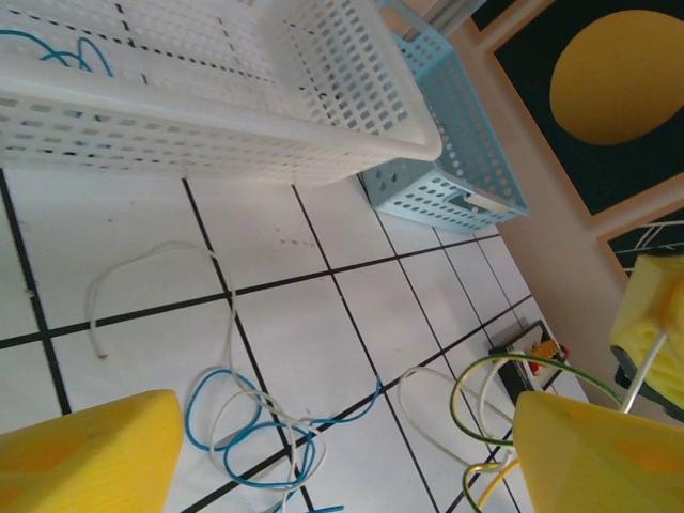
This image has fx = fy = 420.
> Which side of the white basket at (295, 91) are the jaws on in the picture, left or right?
right
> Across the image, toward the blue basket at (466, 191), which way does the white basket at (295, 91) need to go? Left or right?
right
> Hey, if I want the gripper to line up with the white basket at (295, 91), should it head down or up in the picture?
up
